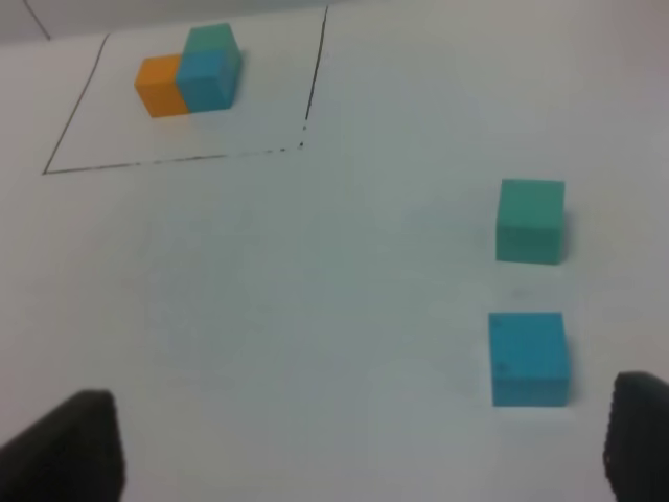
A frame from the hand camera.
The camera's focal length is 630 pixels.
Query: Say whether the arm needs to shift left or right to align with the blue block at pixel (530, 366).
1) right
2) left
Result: 1) right
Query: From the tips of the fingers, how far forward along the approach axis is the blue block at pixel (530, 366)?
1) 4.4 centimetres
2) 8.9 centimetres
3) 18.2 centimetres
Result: 3) 18.2 centimetres
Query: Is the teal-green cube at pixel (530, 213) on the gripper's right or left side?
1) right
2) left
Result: 1) right
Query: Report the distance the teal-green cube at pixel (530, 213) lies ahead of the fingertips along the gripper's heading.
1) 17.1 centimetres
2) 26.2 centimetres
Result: 2) 26.2 centimetres
